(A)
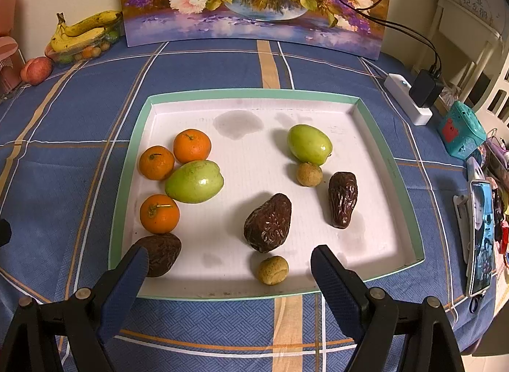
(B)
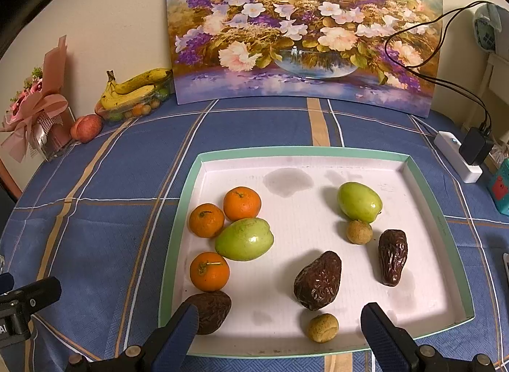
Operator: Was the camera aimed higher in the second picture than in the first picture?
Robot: yes
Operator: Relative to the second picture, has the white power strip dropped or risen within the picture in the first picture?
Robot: risen
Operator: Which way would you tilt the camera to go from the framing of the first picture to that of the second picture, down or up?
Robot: up
